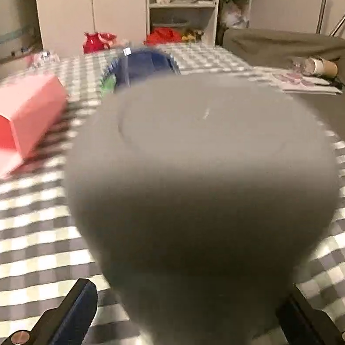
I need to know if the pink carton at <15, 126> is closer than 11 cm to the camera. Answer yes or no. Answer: No
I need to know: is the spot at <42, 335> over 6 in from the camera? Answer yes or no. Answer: No
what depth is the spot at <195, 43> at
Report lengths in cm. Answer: 45.5 cm
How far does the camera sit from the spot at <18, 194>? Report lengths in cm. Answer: 17.9 cm
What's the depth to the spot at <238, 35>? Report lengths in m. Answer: 0.874 m
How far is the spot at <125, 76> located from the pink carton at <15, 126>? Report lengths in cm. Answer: 8.6 cm
